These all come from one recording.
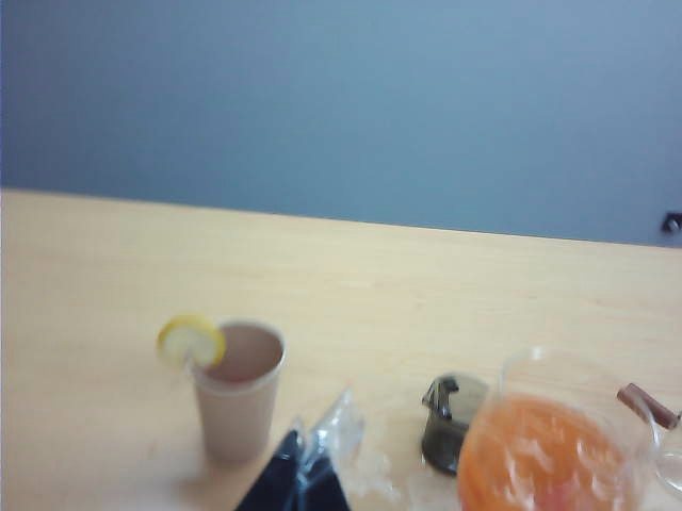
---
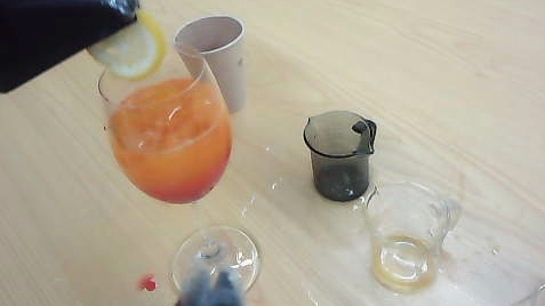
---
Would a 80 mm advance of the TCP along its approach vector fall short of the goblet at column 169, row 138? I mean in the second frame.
yes
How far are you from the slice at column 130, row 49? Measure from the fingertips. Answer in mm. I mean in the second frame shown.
227 mm
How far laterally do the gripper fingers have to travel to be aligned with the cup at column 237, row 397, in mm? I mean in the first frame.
71 mm to the left
